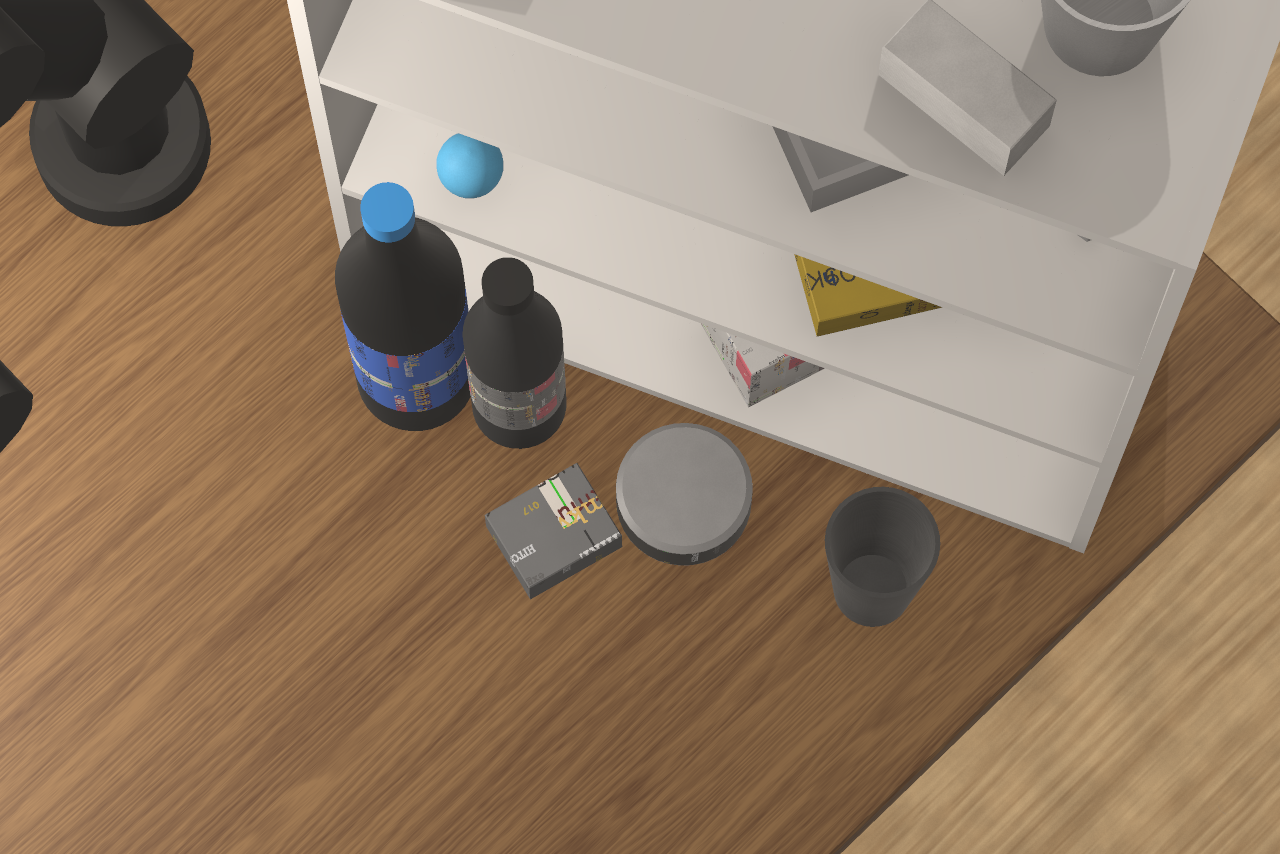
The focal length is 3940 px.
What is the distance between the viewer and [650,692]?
2.44 m

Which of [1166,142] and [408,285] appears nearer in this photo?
[1166,142]

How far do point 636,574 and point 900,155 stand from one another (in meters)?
0.55

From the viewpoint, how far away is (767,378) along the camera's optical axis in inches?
96.48

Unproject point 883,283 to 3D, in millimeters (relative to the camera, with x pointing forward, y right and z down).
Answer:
(2156, 133, -78)

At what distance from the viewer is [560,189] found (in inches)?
92.50

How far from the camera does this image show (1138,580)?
11.239 feet

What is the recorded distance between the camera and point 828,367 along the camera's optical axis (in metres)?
2.32

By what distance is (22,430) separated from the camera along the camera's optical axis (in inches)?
98.23

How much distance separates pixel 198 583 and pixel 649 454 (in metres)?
0.29

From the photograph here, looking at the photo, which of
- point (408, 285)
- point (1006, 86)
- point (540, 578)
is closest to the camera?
point (1006, 86)

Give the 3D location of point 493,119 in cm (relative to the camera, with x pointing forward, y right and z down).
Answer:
(217.8, -8.1, -17.0)

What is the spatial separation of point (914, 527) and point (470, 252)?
1.140ft

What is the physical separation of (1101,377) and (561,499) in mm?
356

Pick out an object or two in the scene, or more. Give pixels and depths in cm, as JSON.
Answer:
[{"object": "bottle", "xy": [514, 358], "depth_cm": 234.2}, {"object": "can", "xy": [683, 494], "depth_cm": 244.6}]

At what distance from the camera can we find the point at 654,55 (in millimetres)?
2004

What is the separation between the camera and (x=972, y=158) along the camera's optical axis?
1.99 meters

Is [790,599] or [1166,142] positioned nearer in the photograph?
[1166,142]
